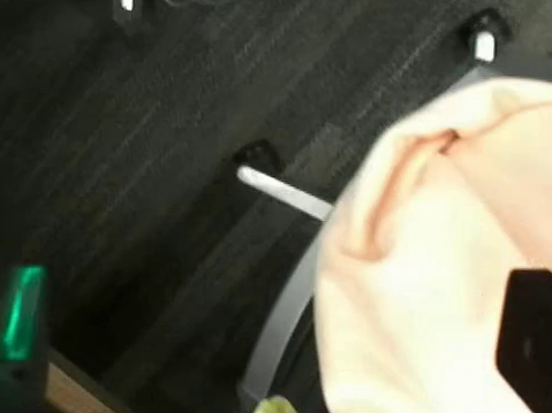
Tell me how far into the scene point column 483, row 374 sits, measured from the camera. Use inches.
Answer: Roughly 11.4 in from the viewpoint.
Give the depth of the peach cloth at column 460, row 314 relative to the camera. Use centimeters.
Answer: Roughly 28.7 cm.
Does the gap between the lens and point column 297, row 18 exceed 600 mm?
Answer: Yes.
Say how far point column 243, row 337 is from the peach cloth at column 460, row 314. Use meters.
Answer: Straight line: 1.199 m.
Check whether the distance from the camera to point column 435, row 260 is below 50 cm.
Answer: Yes.
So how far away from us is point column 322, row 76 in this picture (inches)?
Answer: It's 54.7 in away.
